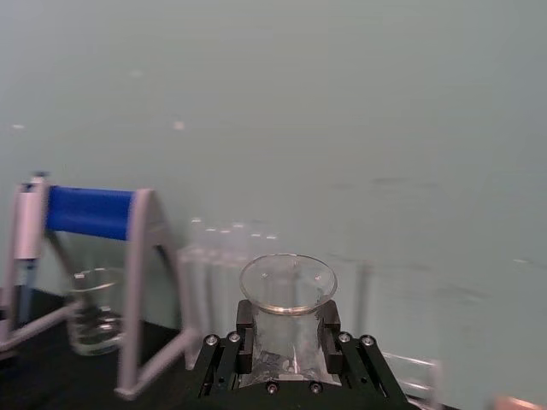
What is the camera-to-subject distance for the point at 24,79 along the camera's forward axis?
0.642m

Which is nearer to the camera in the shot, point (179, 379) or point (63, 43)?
point (179, 379)

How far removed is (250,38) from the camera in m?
0.433

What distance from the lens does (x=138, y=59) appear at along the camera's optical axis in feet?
1.702

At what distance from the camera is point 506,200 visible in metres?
0.347

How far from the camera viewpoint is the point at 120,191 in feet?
1.555

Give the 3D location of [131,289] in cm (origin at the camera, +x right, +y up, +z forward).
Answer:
(-18.5, -11.2, 44.1)

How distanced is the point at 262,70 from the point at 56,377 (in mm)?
520

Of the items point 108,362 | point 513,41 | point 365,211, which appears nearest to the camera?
point 513,41

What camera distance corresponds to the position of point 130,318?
0.441 meters

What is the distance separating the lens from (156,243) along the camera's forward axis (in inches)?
18.40

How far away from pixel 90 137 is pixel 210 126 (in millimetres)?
263

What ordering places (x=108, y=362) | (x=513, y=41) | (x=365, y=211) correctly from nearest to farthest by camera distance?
(x=513, y=41) → (x=365, y=211) → (x=108, y=362)

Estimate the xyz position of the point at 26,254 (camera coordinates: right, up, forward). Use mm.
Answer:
(-371, -75, 504)

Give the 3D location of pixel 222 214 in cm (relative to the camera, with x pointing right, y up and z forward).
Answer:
(-7.4, -1.5, 50.9)

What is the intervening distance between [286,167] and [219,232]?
124 millimetres

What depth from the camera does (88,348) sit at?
52.5 centimetres

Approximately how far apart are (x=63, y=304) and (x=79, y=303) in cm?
24.0

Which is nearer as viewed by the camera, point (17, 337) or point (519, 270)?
point (519, 270)

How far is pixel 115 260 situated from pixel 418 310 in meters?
0.527

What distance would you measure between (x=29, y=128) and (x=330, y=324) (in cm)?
75.7

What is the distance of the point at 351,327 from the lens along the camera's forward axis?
1.480 feet
